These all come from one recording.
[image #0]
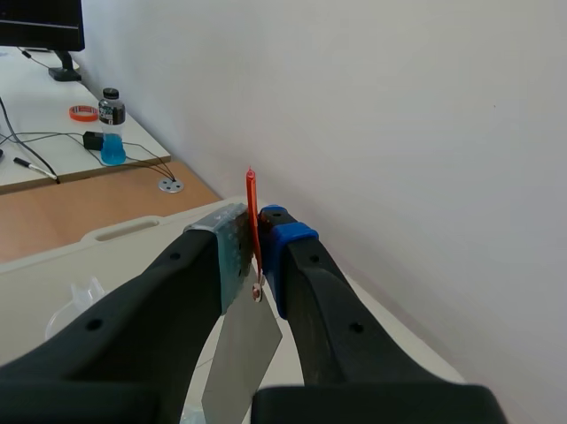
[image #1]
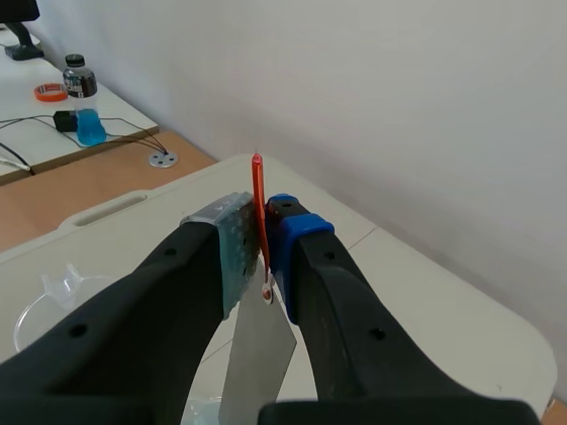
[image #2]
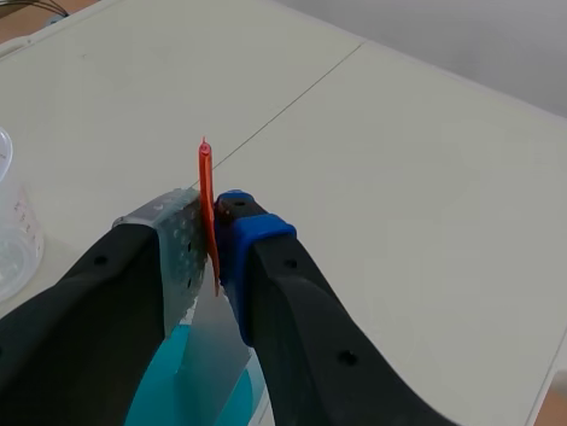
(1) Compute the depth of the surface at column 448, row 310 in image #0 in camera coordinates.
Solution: About 650 mm
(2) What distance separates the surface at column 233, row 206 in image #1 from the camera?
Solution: About 116 mm
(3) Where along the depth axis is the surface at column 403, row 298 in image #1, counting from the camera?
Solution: About 486 mm
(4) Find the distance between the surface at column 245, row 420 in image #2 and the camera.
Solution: About 227 mm
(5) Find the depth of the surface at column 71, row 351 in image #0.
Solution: About 57 mm
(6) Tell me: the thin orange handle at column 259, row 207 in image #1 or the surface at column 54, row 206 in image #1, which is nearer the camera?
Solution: The thin orange handle at column 259, row 207 in image #1
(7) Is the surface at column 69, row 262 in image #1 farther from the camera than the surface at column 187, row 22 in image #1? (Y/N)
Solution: N
